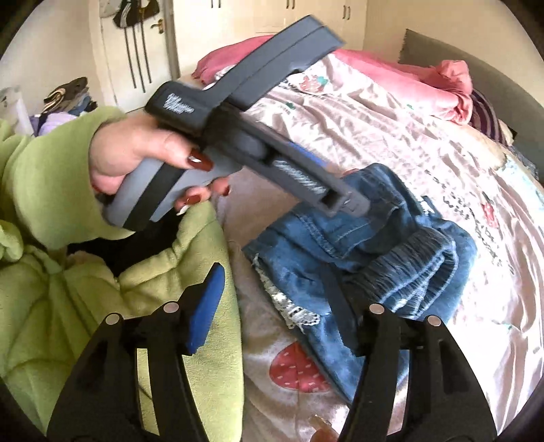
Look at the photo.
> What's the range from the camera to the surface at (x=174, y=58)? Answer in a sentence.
The distance from the camera to the surface at (x=174, y=58) is 155.2 centimeters.
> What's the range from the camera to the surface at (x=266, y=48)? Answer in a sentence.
The distance from the camera to the surface at (x=266, y=48) is 8.4 centimeters.
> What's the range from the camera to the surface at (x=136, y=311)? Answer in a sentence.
The distance from the camera to the surface at (x=136, y=311) is 15.3 centimeters.
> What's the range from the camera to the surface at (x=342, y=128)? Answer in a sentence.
The distance from the camera to the surface at (x=342, y=128) is 38.1 centimeters.
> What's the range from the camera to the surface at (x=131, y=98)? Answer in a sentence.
The distance from the camera to the surface at (x=131, y=98) is 182.7 centimeters.
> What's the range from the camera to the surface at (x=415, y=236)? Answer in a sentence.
The distance from the camera to the surface at (x=415, y=236) is 14.1 centimeters.
